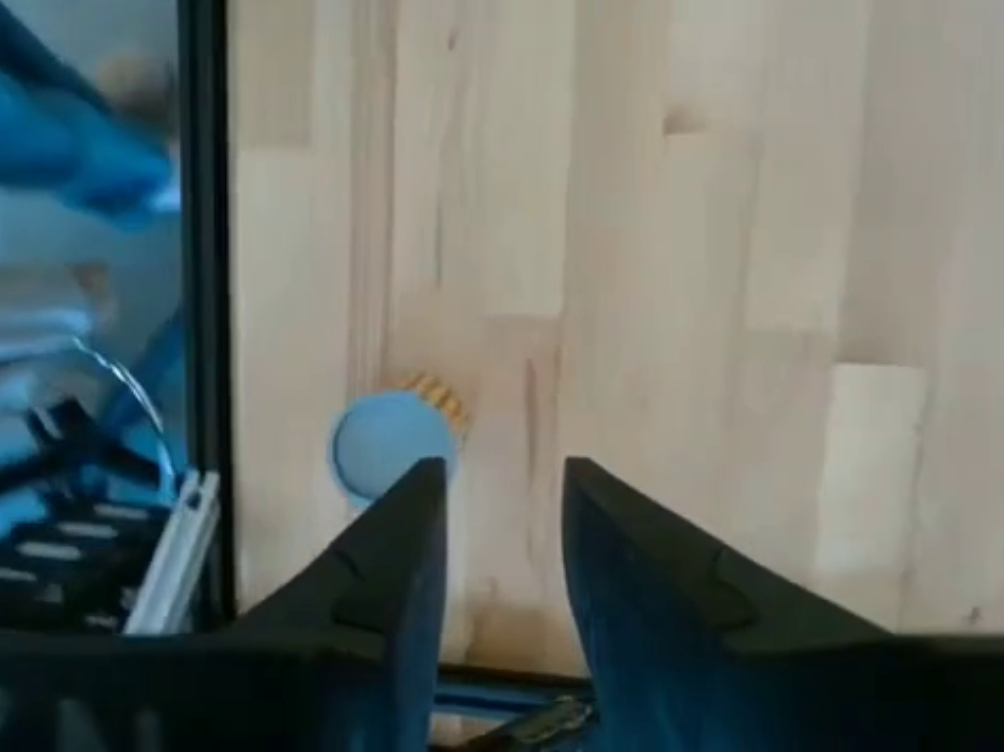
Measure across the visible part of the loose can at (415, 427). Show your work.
True span ≈ 7.4 cm
Edge pixels: (333, 464), (463, 407)
Apparent span = √((463 - 333)² + (464 - 407)²) = 142 px
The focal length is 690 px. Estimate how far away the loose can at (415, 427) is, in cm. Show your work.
Depth = focal length · true span / apparent span = 690 · 7.4 / 142 = 36.0 cm
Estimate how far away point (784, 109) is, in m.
0.340
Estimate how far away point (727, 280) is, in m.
0.356
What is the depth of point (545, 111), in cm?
35.9
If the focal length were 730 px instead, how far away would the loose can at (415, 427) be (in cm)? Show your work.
Depth = focal length · true span / apparent span = 730 · 7.4 / 142 = 38.0 cm
